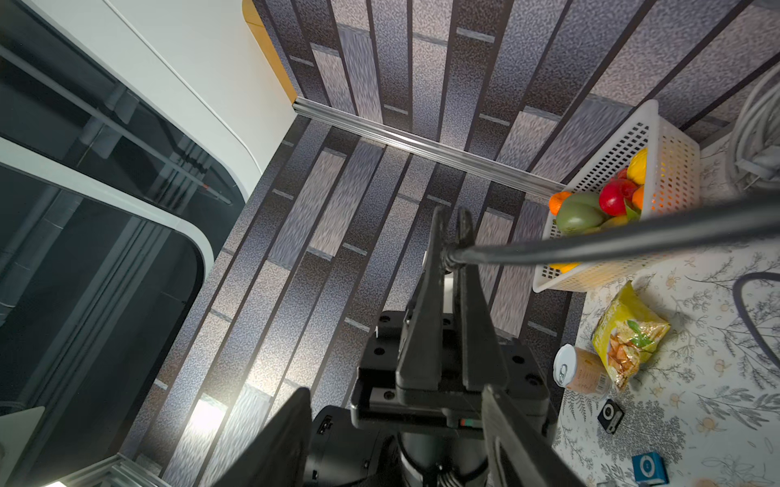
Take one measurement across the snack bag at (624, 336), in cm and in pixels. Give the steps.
Physical size ≈ 10.7 cm
Edge pixels: (602, 361), (649, 308)
Apparent size = √((649 − 602)² + (361 − 308)²) = 71 px
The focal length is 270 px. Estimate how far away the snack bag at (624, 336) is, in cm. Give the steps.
Depth = focal length × physical size ÷ apparent size = 270 × 10.7 ÷ 71 = 40.7 cm
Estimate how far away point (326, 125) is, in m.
0.88
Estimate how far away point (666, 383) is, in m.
0.38
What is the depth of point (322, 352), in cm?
70.1
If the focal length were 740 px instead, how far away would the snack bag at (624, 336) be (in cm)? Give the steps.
Depth = focal length × physical size ÷ apparent size = 740 × 10.7 ÷ 71 = 111.5 cm
